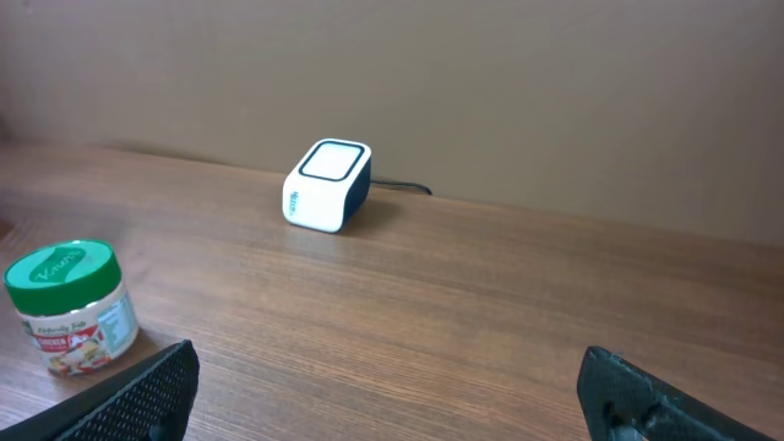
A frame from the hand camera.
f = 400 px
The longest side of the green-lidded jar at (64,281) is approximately 99 mm.
